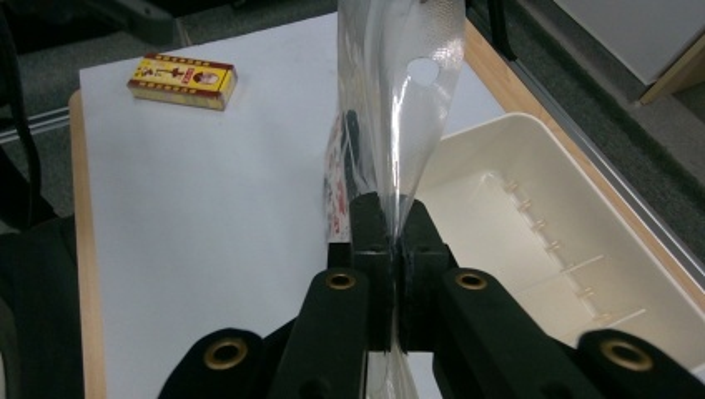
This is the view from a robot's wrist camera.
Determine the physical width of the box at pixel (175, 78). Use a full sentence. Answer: The true width of the box at pixel (175, 78) is 61mm.
